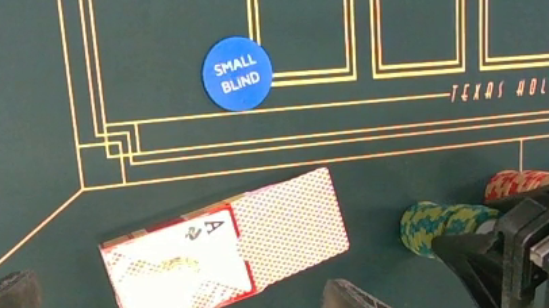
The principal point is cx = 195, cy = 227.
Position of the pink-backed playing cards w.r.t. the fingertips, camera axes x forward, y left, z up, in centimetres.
20.5, -2.6, 0.0
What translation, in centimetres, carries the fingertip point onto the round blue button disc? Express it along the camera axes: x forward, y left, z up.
20.7, -3.4, 11.9
